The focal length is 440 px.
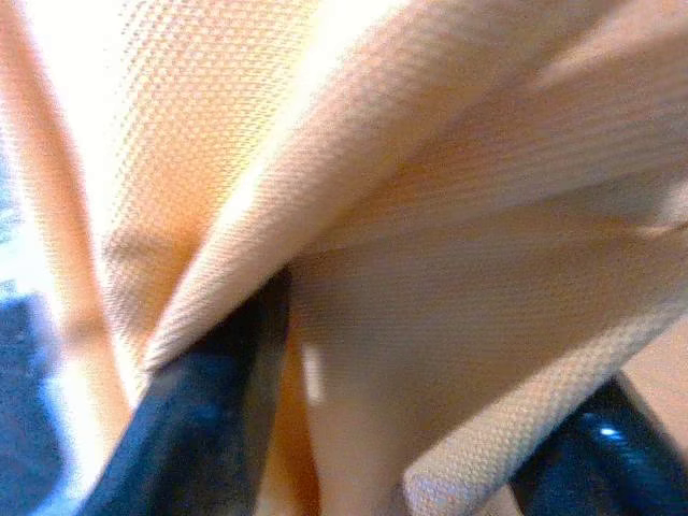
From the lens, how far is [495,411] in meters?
0.066

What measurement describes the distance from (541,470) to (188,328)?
53 millimetres

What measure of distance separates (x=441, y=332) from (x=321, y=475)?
47mm

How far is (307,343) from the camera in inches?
3.71

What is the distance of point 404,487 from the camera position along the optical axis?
0.082 m

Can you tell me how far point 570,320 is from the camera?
6.0 cm

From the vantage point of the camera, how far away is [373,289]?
0.084 metres

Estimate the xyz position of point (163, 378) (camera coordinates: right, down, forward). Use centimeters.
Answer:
(-2.5, 1.6, 5.8)

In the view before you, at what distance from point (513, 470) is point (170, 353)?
53 mm

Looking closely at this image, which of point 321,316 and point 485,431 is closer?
point 485,431

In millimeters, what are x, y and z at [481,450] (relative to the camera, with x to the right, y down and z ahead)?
(20, 29, 66)

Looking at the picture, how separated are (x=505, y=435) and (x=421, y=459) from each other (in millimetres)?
20

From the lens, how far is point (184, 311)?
6.1 cm

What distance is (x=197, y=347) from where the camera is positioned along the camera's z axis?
61 millimetres

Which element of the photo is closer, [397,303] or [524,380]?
[524,380]

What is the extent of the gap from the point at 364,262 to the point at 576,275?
0.116ft

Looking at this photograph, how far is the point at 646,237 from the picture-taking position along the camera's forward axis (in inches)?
2.61

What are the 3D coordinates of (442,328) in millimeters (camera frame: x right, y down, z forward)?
(17, 13, 80)

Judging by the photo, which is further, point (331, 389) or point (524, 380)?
point (331, 389)

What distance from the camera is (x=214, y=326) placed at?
62 mm
